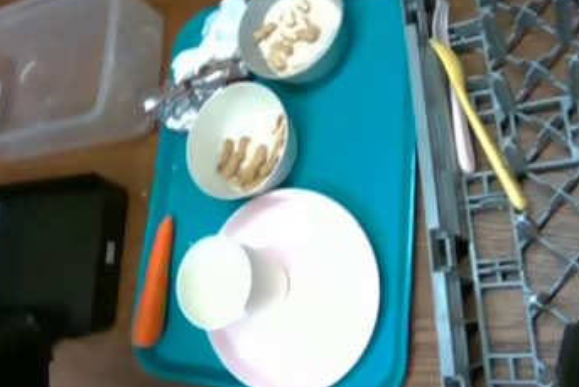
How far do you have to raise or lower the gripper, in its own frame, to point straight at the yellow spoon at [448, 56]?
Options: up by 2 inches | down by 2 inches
down by 2 inches
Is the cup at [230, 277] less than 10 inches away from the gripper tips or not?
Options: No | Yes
No
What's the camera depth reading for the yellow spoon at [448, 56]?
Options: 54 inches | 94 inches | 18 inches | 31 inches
18 inches
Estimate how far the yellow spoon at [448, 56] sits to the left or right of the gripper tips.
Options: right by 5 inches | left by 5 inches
right by 5 inches
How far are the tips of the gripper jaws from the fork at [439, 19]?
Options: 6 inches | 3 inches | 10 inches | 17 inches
17 inches
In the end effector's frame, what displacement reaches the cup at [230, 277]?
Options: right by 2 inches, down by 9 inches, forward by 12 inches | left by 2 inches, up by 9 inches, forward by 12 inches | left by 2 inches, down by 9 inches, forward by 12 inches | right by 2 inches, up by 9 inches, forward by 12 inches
left by 2 inches, down by 9 inches, forward by 12 inches
